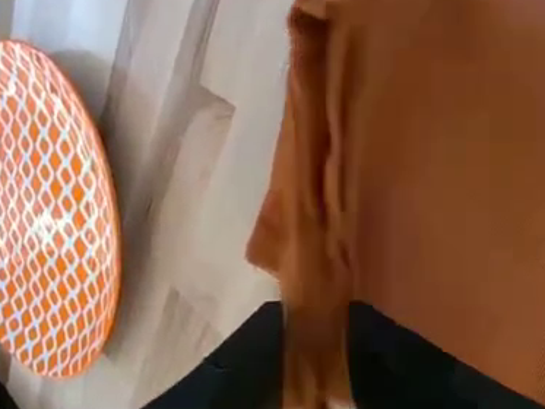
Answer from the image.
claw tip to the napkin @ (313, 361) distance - 0.5 in
